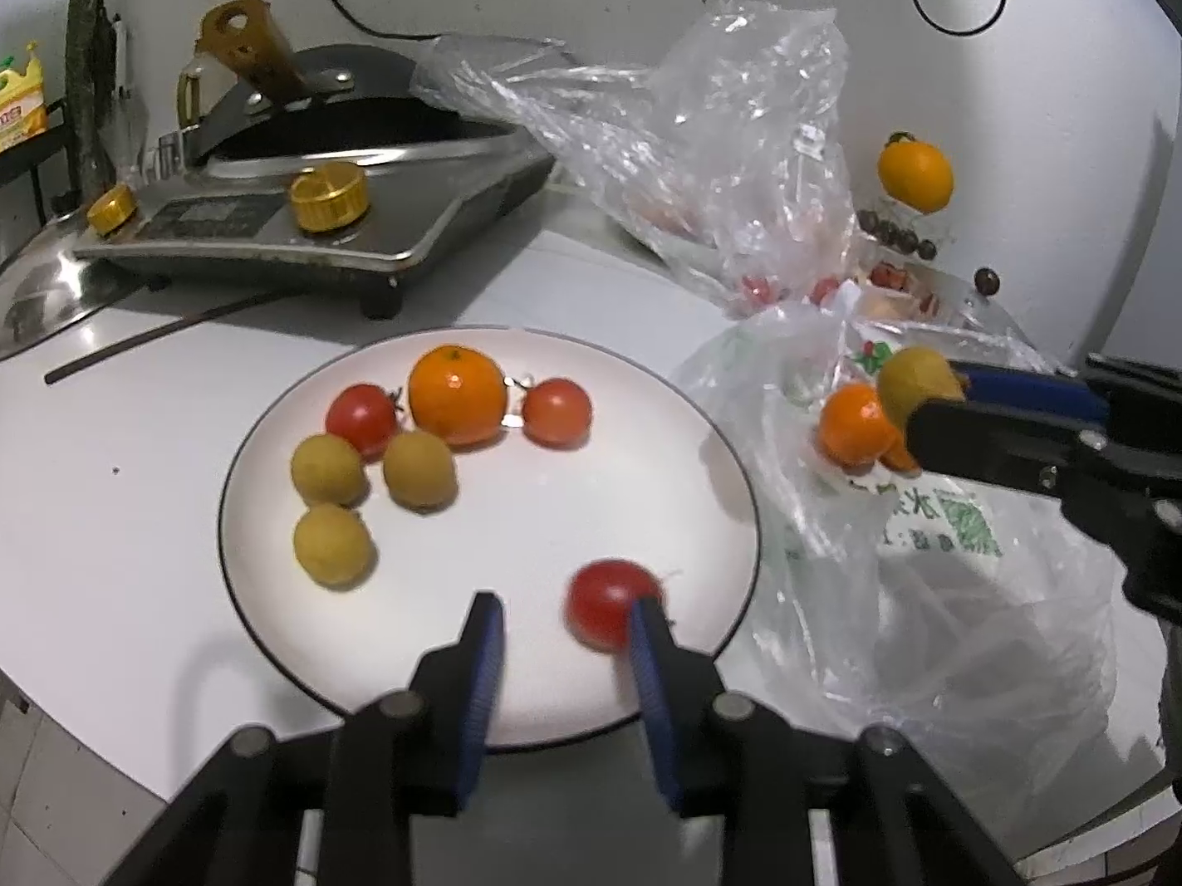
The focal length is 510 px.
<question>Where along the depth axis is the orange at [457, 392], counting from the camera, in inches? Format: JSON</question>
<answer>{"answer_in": 7.0}</answer>
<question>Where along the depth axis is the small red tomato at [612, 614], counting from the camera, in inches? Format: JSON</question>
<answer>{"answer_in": 5.0}</answer>
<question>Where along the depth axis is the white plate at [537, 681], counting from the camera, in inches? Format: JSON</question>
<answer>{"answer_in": 5.3}</answer>
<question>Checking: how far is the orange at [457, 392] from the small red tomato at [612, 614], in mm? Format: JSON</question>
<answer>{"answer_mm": 98}</answer>
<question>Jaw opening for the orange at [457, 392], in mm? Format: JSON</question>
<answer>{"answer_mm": 38}</answer>
